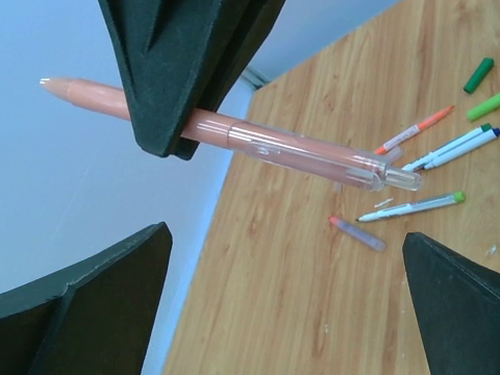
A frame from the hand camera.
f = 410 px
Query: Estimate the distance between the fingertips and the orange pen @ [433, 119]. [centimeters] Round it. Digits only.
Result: 38
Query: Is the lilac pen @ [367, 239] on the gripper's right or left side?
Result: right
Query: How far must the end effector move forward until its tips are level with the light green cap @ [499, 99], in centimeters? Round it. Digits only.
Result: 25
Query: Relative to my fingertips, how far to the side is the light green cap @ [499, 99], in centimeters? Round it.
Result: right 21
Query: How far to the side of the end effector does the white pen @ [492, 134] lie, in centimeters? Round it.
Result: right 20
